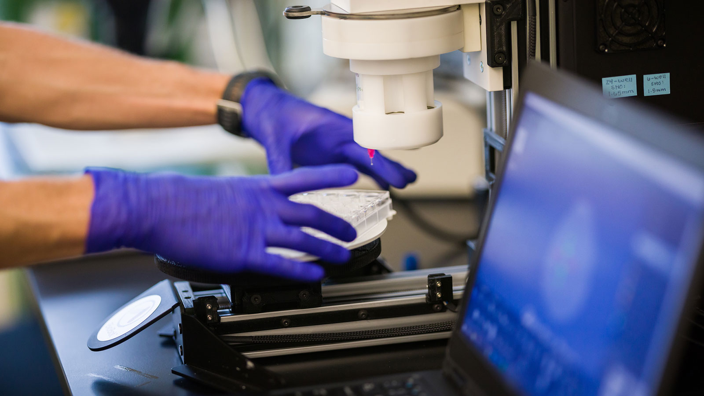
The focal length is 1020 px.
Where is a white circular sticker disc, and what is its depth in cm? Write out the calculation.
Pixel: (129, 318)
Endpoints: (98, 338), (160, 296)
Span in pixels = √((160 - 98)² + (338 - 296)²) = 75 px
True span ≈ 6.5 cm
Depth = focal length × true span / span in pixels = 1020 × 6.5 / 75 = 88.4 cm
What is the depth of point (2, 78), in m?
1.02
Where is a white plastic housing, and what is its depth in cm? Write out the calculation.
Pixel: (395, 75)
Endpoints: (390, 20), (399, 148)
Span in pixels = √((399 - 390)² + (148 - 20)²) = 128 px
True span ≈ 10.6 cm
Depth = focal length × true span / span in pixels = 1020 × 10.6 / 128 = 84.5 cm
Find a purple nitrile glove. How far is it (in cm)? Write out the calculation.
Pixel: (219, 220)
Endpoints: (92, 211), (354, 230)
Span in pixels = √((354 - 92)² + (230 - 211)²) = 263 px
True span ≈ 20.4 cm
Depth = focal length × true span / span in pixels = 1020 × 20.4 / 263 = 79.1 cm
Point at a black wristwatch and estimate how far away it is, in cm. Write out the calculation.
Pixel: (234, 98)
Endpoints: (222, 127), (255, 70)
Span in pixels = √((255 - 222)² + (127 - 70)²) = 66 px
True span ≈ 6.8 cm
Depth = focal length × true span / span in pixels = 1020 × 6.8 / 66 = 105.1 cm
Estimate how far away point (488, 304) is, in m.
0.70
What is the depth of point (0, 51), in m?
1.02
